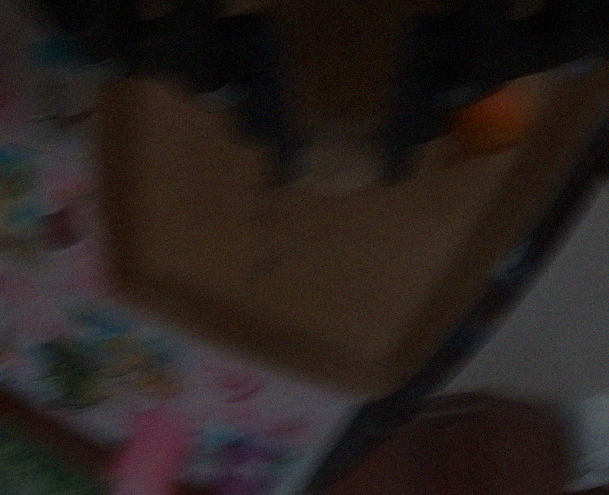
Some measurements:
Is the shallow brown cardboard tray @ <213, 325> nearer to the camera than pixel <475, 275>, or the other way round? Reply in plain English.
Of pixel <475, 275> and the shallow brown cardboard tray @ <213, 325>, the lower depth value goes to pixel <475, 275>.

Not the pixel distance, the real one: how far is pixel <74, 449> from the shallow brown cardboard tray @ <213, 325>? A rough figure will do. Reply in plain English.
A straight line from pixel <74, 449> to the shallow brown cardboard tray @ <213, 325> would be 1.25 m long.

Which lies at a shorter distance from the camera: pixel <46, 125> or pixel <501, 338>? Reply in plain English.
Depth-wise, of pixel <46, 125> and pixel <501, 338>, the nearer is pixel <46, 125>.

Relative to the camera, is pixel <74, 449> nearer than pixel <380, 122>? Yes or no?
No

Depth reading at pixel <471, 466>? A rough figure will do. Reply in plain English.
The image puts pixel <471, 466> at a depth of 1.17 m.

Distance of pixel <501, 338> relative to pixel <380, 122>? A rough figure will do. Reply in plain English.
Pixel <380, 122> and pixel <501, 338> are 1.30 m apart.

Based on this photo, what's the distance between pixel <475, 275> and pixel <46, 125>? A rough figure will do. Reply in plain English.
From pixel <475, 275> to pixel <46, 125> it is 0.29 m.

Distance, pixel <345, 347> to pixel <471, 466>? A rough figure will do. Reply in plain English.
Measured in 3D, the distance from pixel <345, 347> to pixel <471, 466> is 1.30 m.

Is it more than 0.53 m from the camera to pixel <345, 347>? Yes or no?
No

